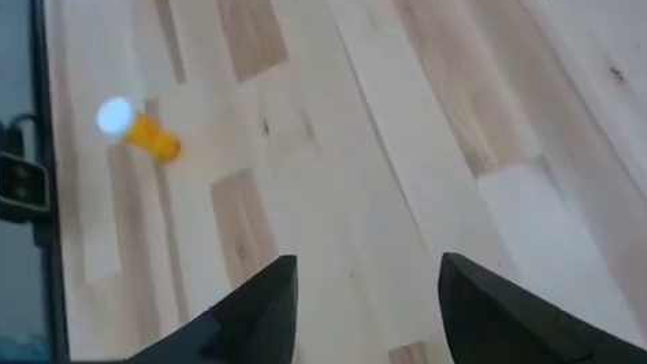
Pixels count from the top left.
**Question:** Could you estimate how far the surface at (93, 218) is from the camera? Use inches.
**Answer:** 14.3 in.

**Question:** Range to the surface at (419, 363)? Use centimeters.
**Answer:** 25.0 cm.

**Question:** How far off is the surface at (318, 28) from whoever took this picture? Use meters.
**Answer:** 0.350 m.

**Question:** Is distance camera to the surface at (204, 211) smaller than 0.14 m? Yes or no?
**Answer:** No.

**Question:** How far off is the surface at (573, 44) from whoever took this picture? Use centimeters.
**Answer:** 28.1 cm.

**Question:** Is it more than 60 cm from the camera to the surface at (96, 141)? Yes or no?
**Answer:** No.

